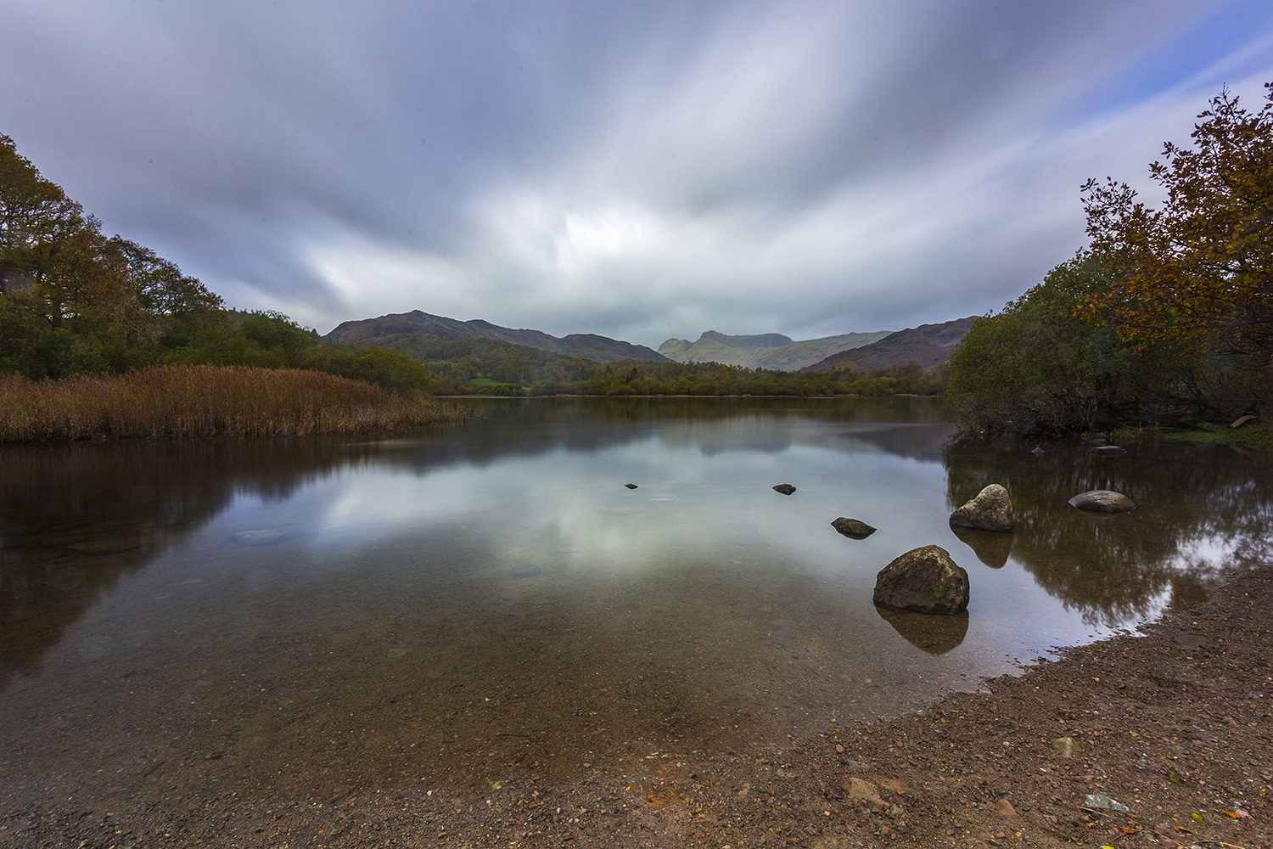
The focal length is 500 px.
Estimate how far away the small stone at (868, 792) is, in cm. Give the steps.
Edges: (846, 795), (888, 803)
Real span: about 27.7 cm
Span in pixels = sqrt((888 - 846)^2 + (803 - 795)^2) = 43 px
Depth = focal length * real span / span in pixels = 500 * 27.7 / 43 = 322.1 cm
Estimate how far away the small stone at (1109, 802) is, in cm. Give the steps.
Edges: (1082, 802), (1129, 808)
Real span: about 28.9 cm
Span in pixels = sqrt((1129 - 1082)^2 + (808 - 802)^2) = 47 px
Depth = focal length * real span / span in pixels = 500 * 28.9 / 47 = 307.4 cm
